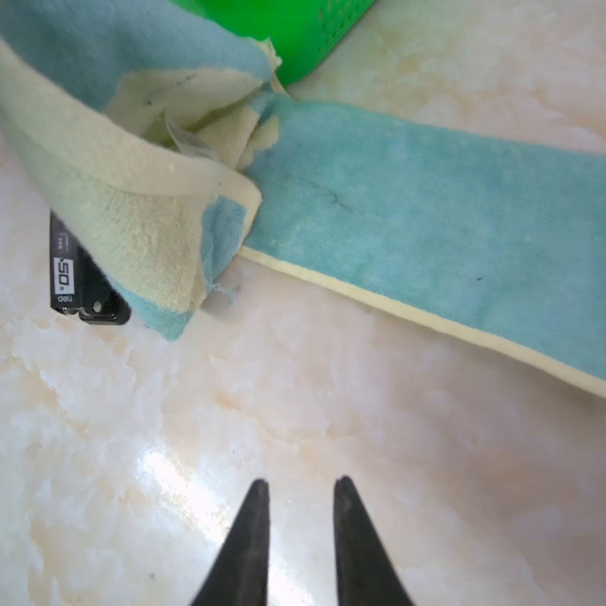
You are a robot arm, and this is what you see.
Which way should the strip at (471, 236) slide to reach the farther side edge of the photo, left or right? left
If the image were rotated 180 degrees, which side would the small black box at (79, 278) be on, right or left? right
